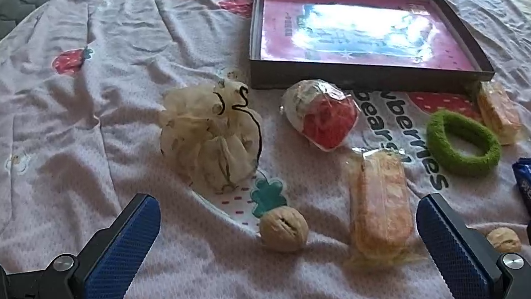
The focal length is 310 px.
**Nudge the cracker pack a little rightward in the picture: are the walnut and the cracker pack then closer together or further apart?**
further apart

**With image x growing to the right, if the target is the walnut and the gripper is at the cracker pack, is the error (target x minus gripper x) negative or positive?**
negative

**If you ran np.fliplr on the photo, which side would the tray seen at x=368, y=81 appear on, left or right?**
left

